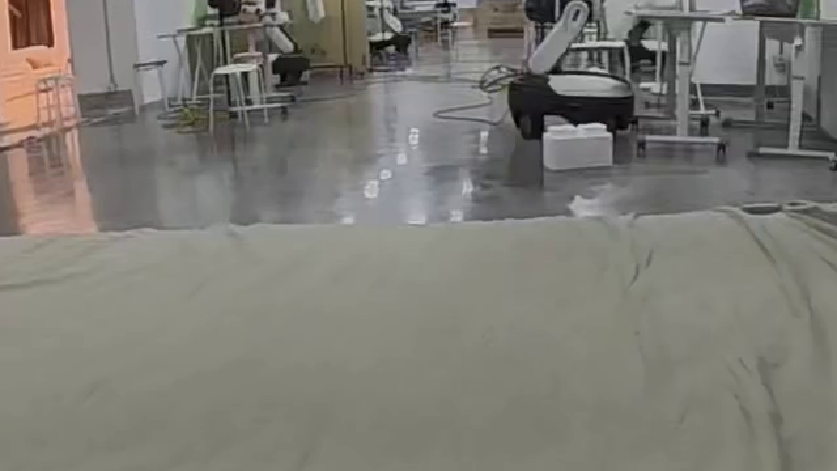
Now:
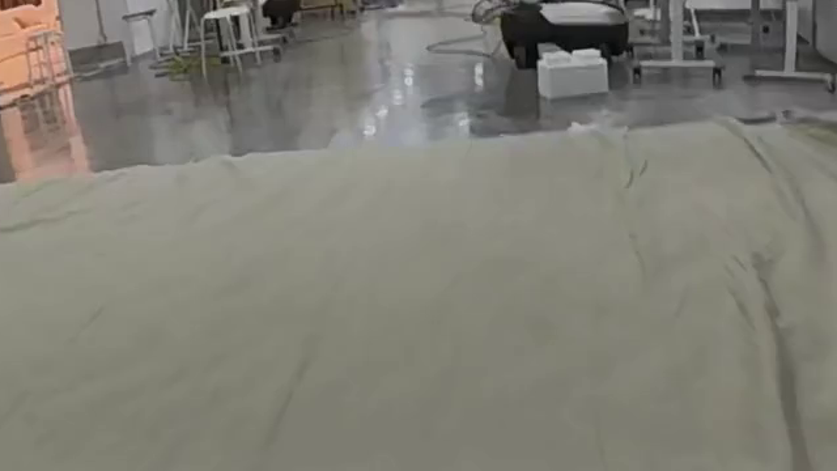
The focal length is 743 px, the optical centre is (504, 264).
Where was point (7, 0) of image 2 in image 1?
[20, 39]
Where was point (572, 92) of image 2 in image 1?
[576, 164]
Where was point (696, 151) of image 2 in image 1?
[702, 242]
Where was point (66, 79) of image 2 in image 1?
[73, 123]
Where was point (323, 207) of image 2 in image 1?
[328, 287]
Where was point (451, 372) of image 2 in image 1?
out of view
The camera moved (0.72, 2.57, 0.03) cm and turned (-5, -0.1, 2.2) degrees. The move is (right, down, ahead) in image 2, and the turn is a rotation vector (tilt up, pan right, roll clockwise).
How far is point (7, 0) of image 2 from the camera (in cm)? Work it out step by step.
Match in image 1: (20, 39)
Lens distortion: too large to triangulate
Depth ≈ 592.3 cm
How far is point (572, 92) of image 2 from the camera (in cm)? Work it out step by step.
Match in image 1: (576, 164)
Lens distortion: small
With the camera's turn undone = (576, 164) rotated by (5, 0.1, -2.2) degrees = (573, 94)
Shift in y = 94 − 92 = 2 px, too small to triangulate
Depth ≈ 340.8 cm
